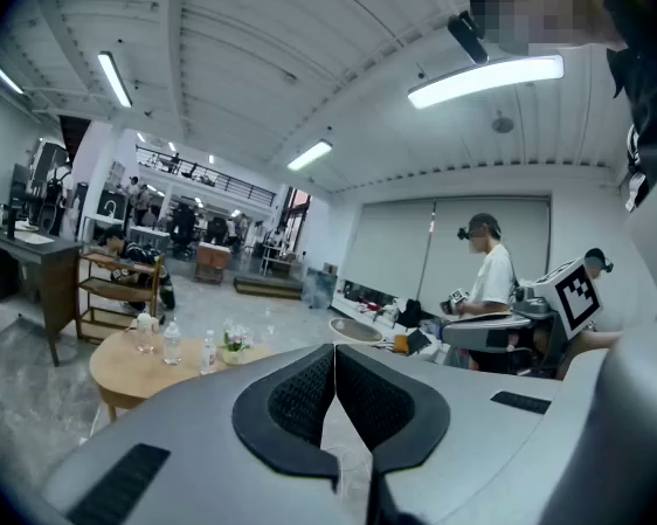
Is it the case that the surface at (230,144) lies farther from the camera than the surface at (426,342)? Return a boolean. true
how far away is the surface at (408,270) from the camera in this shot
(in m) approximately 2.88 m
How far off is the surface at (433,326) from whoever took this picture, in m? approximately 2.24 m
